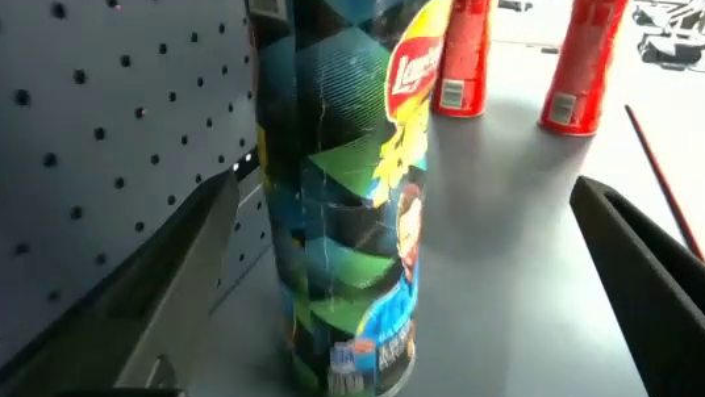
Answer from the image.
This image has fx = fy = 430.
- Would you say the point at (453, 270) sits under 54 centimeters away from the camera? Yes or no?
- Yes
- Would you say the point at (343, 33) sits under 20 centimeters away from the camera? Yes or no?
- Yes
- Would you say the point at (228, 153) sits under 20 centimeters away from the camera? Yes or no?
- No
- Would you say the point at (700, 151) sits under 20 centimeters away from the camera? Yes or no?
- No
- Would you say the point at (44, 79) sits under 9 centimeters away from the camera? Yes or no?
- No
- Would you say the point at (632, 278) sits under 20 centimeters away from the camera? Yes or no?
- Yes
